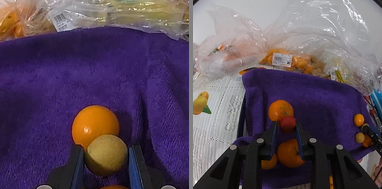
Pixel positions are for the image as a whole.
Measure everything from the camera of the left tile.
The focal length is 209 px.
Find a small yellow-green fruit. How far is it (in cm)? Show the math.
Pixel: (105, 159)
Edge pixels: (87, 168), (124, 143)
Apparent size = √((124 − 87)² + (168 − 143)²) = 45 px
Real size ≈ 2.5 cm
Depth = focal length × real size / apparent size = 209 × 2.5 / 45 = 11.6 cm
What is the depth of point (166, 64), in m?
0.17
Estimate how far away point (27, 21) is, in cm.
24.4
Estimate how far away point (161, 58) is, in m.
0.17
